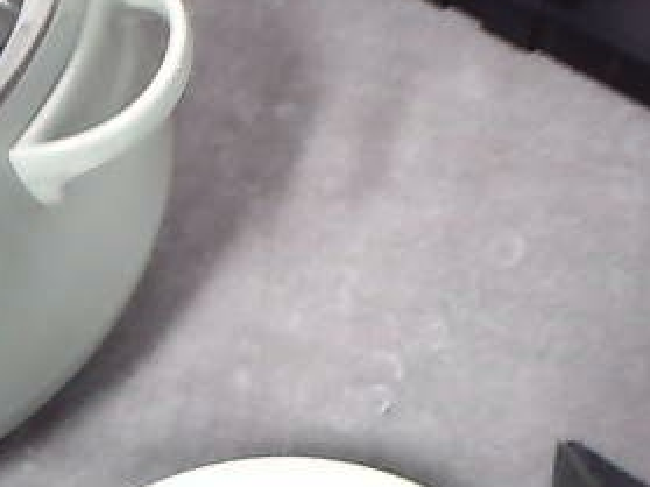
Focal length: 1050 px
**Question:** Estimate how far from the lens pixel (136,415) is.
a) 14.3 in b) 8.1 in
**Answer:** a

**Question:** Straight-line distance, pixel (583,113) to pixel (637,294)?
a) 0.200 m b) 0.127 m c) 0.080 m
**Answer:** c

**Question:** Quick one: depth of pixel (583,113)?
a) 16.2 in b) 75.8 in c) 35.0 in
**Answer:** a

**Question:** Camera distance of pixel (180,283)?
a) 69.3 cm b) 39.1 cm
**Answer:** b

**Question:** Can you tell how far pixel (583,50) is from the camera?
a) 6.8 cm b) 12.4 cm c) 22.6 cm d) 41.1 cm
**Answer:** d

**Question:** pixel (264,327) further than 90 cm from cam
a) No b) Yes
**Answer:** a

